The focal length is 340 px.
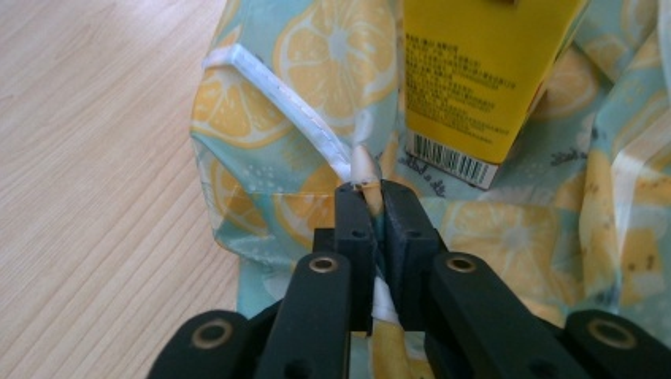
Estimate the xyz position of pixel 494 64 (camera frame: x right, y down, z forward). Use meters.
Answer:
(0.042, -0.033, 0.090)

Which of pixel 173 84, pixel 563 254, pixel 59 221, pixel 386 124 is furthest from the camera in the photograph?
pixel 173 84

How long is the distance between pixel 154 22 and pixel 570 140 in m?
0.266

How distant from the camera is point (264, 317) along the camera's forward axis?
0.065 metres

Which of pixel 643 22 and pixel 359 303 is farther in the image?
pixel 643 22

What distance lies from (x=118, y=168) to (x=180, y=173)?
0.041m

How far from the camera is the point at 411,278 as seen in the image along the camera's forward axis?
78mm

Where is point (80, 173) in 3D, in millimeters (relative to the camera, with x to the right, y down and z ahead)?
(-148, -9, 196)

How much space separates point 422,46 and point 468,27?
1.5cm

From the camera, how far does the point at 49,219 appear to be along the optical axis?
0.609ft

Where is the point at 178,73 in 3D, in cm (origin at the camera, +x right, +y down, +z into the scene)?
(-9.9, -7.3, 21.5)

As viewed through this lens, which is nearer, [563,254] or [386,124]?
[386,124]

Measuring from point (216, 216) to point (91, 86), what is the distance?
0.165m

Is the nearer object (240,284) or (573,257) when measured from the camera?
(573,257)

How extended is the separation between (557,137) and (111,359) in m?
0.214

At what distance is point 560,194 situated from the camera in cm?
13.2

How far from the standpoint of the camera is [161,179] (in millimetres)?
183

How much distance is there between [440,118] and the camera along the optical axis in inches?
4.74

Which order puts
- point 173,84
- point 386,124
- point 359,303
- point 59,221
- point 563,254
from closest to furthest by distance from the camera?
1. point 359,303
2. point 386,124
3. point 563,254
4. point 59,221
5. point 173,84

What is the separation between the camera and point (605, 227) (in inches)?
4.83

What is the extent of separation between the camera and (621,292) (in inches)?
4.07

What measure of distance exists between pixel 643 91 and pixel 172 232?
0.705 feet

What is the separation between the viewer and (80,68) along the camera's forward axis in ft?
0.773
